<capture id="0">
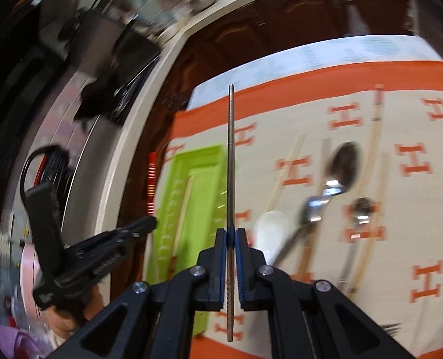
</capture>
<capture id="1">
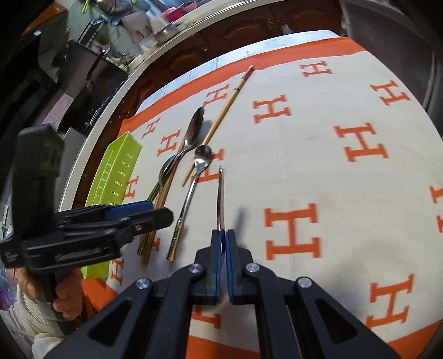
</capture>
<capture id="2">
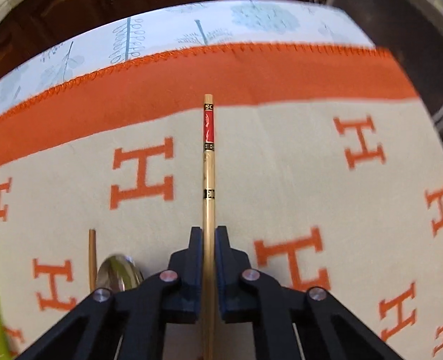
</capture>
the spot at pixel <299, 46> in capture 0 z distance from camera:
32.7 centimetres
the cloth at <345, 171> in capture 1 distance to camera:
12.0 centimetres
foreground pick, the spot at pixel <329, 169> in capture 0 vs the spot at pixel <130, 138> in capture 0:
the spot at pixel <329, 169> in capture 0
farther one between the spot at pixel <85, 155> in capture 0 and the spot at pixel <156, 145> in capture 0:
the spot at pixel <156, 145> in capture 0
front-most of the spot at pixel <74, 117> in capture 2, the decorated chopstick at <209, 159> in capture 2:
the decorated chopstick at <209, 159> in capture 2
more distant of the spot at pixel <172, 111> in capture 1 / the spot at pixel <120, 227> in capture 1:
the spot at pixel <172, 111> in capture 1
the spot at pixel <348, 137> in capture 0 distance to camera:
20.3 centimetres
